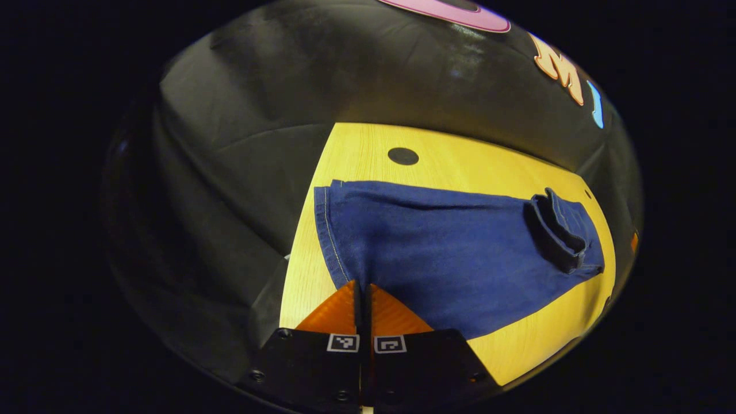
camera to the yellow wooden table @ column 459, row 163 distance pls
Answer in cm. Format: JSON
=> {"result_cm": 30.9}
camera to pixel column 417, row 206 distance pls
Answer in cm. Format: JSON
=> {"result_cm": 22.2}
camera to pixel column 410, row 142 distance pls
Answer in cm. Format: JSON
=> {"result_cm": 33.4}
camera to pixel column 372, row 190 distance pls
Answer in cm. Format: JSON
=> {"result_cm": 22.4}
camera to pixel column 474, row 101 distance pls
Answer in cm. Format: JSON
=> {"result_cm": 27.4}
